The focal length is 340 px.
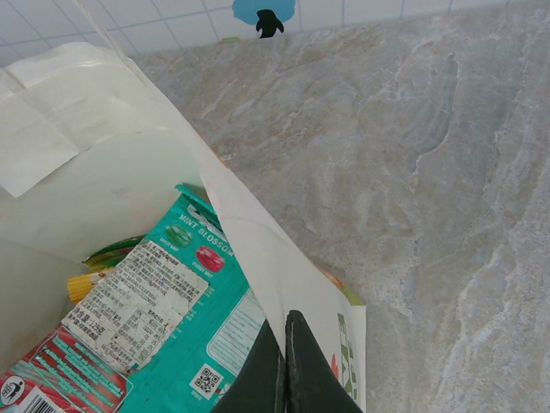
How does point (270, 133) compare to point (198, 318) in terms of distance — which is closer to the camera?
point (198, 318)

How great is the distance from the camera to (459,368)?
27.4cm

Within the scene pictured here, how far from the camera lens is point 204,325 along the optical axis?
174 millimetres

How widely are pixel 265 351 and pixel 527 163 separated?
36.3 cm

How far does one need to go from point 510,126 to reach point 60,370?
42.2 centimetres

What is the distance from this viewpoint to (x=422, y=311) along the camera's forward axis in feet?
0.975

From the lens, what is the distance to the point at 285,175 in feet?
1.259

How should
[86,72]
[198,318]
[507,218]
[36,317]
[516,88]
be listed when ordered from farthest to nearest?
[516,88] > [507,218] > [36,317] > [198,318] > [86,72]

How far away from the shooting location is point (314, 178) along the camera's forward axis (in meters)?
0.374

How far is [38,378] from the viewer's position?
15.3 cm

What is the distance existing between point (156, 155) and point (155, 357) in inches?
4.16

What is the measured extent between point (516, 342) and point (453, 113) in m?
0.233

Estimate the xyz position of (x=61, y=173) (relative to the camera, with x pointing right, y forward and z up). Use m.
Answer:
(-0.112, 0.172, 0.017)

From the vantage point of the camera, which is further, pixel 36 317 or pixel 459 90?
pixel 459 90

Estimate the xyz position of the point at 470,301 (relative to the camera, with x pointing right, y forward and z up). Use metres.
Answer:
(0.168, 0.291, -0.083)

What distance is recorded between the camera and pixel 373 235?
0.334m

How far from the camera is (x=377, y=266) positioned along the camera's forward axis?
32.1 cm

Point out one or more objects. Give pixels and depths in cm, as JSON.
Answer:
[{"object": "snacks", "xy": [172, 317], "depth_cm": 17.5}]
